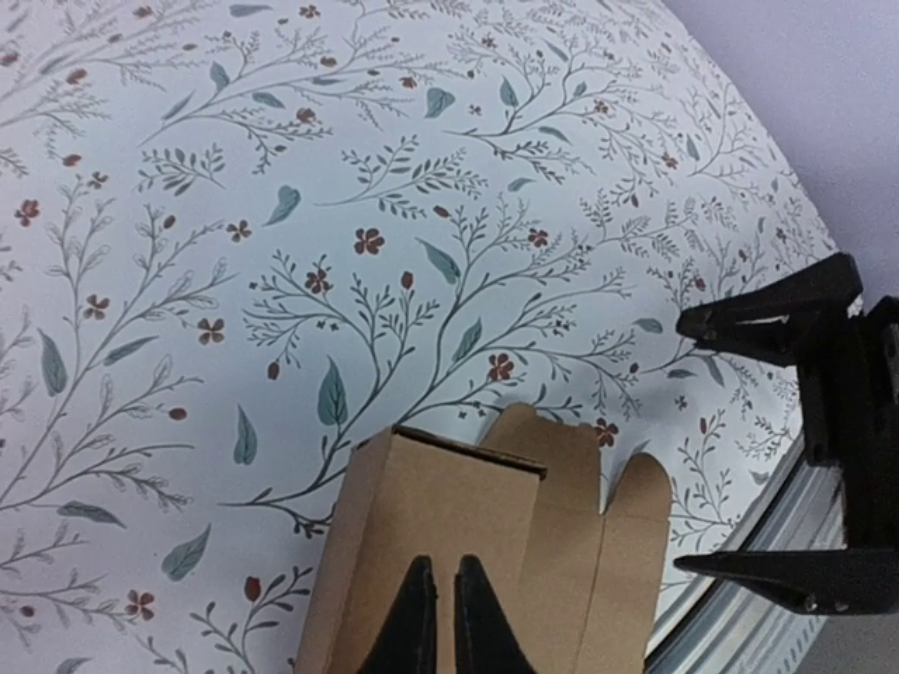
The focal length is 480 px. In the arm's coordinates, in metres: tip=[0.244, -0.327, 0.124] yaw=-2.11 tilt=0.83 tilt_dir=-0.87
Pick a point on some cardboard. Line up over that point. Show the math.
Cardboard: pixel (419, 492)
Going straight down, the gripper lands at: (407, 558)
Gap right in the image ≈ 0.003 m
Gap up in the image ≈ 0.018 m
Image right, in the arm's axes = (cos(yaw), sin(yaw)) = (cos(-2.11), sin(-2.11)) = (-0.513, -0.858)
Image up, in the arm's axes = (-sin(yaw), cos(yaw)) = (0.858, -0.513)
Move = gap right × image right + gap up × image up = 0.003 × (-0.513, -0.858) + 0.018 × (0.858, -0.513) = (0.014, -0.012) m
Goal = tip + move = (0.244, -0.327) + (0.014, -0.012) = (0.258, -0.339) m
Length of the move = √(0.014² + (-0.012)²) = 0.018 m
Lined up to begin with (within 0.02 m)? 0.018 < 0.02, so yes
